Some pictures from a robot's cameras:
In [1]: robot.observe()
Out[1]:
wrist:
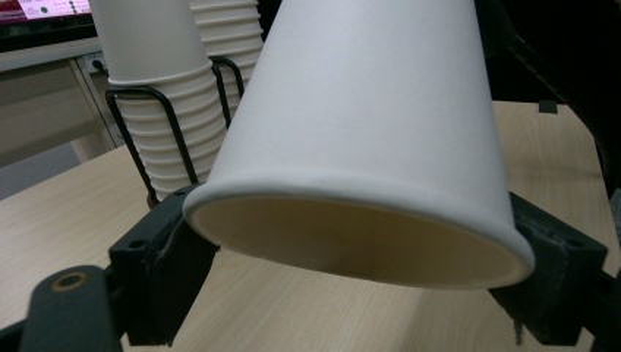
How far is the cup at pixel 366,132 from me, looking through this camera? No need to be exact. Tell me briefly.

Close to 56 mm.

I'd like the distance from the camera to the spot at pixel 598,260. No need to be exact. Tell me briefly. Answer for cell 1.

Maybe 65 mm.

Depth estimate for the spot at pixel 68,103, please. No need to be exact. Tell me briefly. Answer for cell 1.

1390 mm or so.

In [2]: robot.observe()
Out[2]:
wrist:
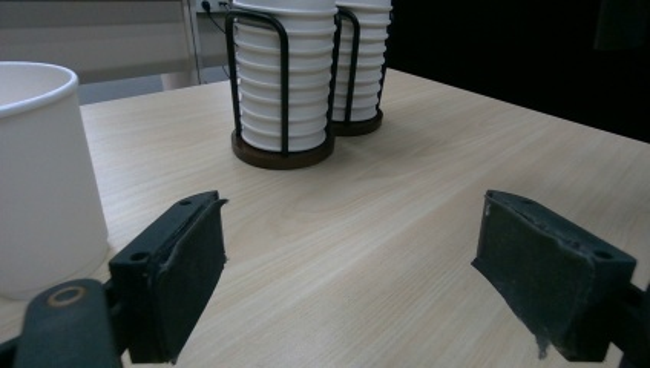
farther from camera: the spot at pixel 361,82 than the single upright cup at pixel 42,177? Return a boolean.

True

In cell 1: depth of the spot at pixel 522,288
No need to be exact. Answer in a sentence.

It's about 75 mm away.

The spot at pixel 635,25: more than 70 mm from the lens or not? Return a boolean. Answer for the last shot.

True

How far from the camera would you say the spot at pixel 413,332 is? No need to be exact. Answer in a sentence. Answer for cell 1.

It's roughly 188 mm from the lens.

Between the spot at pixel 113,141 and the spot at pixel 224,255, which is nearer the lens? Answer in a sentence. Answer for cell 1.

The nearer one is the spot at pixel 224,255.

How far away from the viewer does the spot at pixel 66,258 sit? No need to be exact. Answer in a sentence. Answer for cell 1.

The depth is 280 mm.

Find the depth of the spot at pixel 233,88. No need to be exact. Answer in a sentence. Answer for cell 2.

It's roughly 307 mm from the lens.

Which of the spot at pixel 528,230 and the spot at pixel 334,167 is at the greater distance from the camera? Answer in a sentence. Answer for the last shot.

The spot at pixel 334,167 lies farther out.

